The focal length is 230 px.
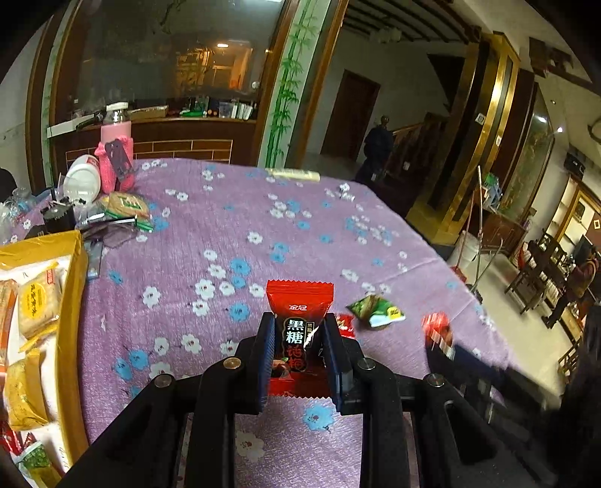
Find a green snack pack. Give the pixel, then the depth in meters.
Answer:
[376,310], 0.239 meters

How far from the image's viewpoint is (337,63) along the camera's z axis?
128.12 inches

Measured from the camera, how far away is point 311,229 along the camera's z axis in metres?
0.40

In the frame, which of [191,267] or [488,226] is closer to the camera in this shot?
[191,267]

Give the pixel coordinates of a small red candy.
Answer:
(345, 325)

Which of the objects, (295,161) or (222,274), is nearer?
(222,274)

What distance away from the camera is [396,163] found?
3.02 m

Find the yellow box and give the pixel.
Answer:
[71,300]

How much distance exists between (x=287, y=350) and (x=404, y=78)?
551.2cm

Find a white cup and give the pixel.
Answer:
(81, 182)

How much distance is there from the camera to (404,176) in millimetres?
2966

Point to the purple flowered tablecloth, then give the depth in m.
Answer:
(225, 240), 0.321 m

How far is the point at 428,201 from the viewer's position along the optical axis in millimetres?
1937

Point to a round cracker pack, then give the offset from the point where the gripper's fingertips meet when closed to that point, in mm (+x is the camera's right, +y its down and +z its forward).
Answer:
(126, 205), offset (-262, -118, 147)

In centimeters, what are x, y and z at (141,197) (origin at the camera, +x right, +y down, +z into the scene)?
(-30.0, -11.9, 36.0)

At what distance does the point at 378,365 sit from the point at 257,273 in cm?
22.5

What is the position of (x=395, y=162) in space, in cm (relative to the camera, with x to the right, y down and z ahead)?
(147.7, -144.2, 301.3)

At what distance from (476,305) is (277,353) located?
0.41m

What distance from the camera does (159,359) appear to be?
0.16m

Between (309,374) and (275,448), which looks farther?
(275,448)

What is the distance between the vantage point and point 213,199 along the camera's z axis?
0.40 meters

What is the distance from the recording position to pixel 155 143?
83.8 cm

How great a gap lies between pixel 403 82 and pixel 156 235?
5410mm
